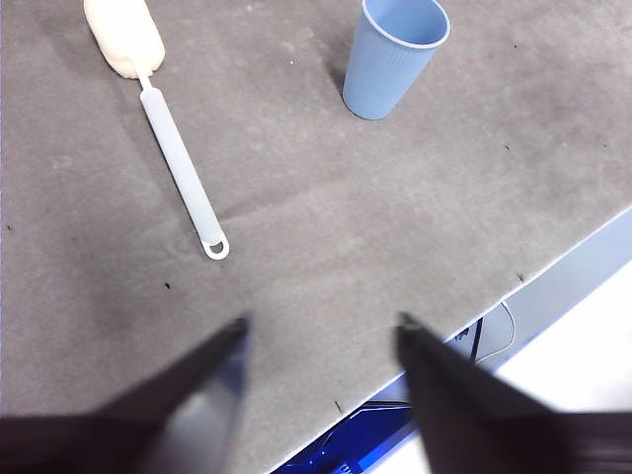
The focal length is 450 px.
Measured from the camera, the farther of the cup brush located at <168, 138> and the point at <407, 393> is the cup brush located at <168, 138>.
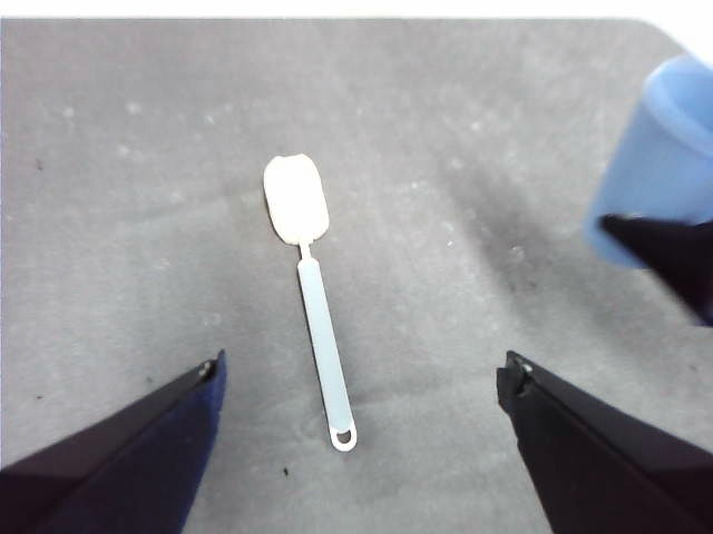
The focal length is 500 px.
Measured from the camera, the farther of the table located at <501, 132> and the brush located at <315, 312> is the table.
